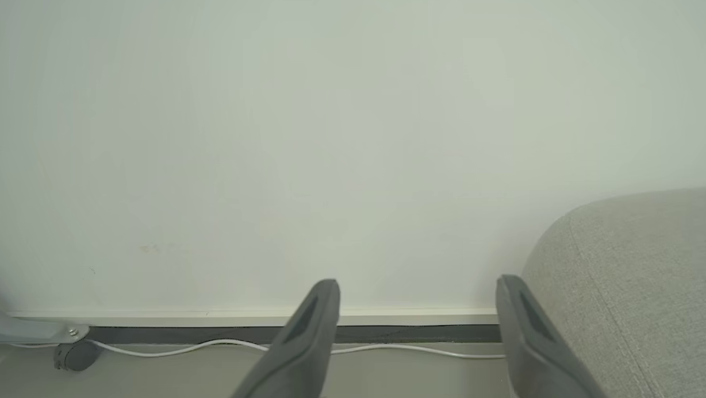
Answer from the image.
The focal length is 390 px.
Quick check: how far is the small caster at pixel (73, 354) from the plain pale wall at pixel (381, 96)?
~28.0 inches
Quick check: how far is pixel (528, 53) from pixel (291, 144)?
~12.1 inches
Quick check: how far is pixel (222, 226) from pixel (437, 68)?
~15.2 inches
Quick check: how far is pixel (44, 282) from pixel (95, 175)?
~11.4 inches
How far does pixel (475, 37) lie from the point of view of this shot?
~17.5 inches
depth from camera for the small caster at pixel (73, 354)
~29.0 inches
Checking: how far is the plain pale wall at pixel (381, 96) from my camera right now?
~19.5 inches
